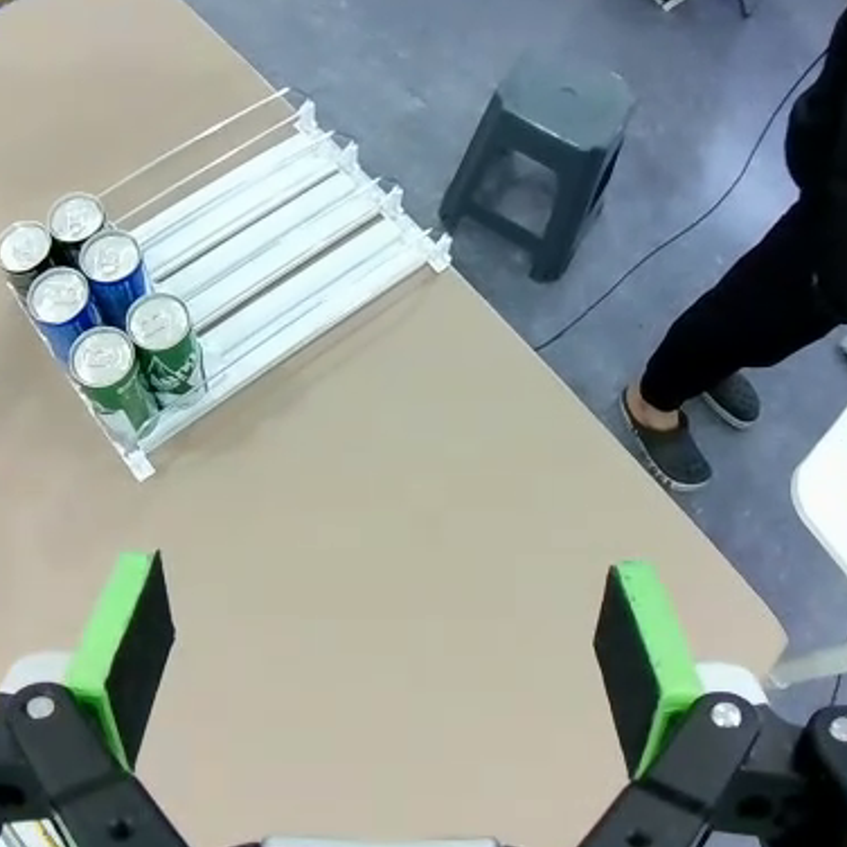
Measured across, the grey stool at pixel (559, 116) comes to 291 mm.
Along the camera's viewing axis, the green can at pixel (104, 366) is 600 mm out.
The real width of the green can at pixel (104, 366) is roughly 47 mm.
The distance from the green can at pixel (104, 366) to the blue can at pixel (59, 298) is 74 mm.
